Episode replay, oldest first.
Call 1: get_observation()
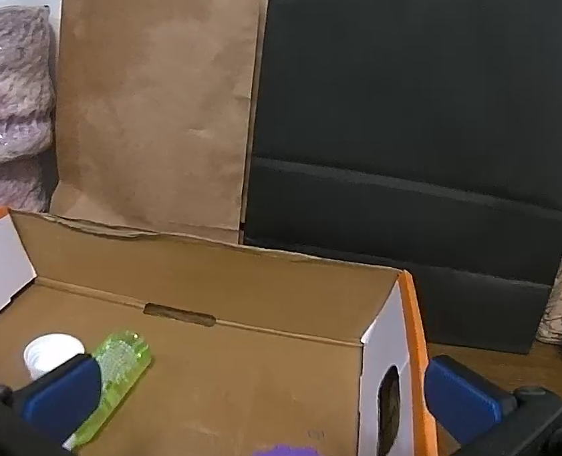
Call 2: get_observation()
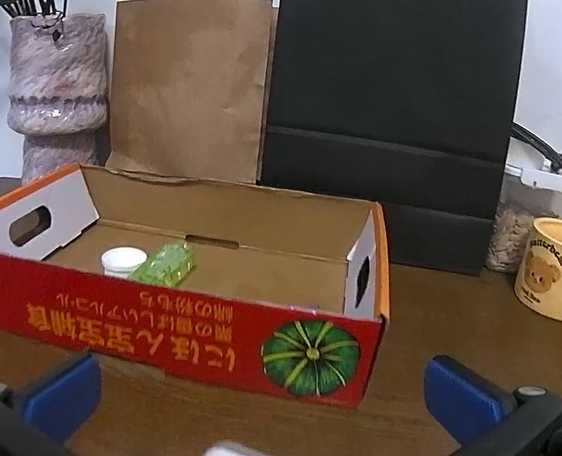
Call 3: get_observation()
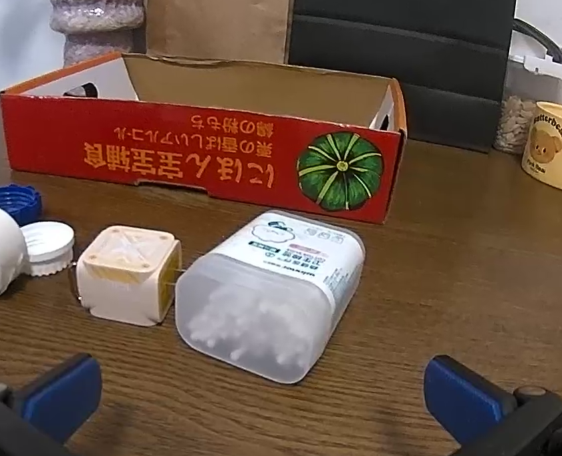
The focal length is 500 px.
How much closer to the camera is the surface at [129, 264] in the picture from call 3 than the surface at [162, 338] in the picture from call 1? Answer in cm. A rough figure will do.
13 cm

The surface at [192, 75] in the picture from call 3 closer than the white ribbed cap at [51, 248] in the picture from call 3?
nope

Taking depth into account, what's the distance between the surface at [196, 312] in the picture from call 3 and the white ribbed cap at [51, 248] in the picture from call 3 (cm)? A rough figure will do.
roughly 11 cm

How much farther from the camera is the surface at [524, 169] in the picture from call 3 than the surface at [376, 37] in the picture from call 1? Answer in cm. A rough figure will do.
19 cm

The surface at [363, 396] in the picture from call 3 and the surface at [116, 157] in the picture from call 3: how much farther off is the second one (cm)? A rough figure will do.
roughly 16 cm

